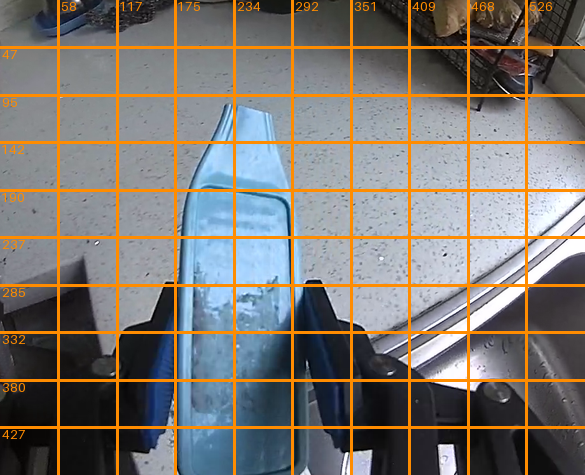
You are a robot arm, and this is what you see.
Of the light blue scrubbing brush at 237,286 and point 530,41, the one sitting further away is point 530,41.
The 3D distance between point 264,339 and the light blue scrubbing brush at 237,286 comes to 0.6 inches.
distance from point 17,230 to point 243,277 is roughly 11.5 inches
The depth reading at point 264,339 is 4.1 inches.
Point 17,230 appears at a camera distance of 11.2 inches.
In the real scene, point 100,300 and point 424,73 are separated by 15.0 inches, point to point.
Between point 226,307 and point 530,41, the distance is 16.1 inches.
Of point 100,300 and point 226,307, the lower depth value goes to point 226,307.
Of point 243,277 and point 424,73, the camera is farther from point 424,73.
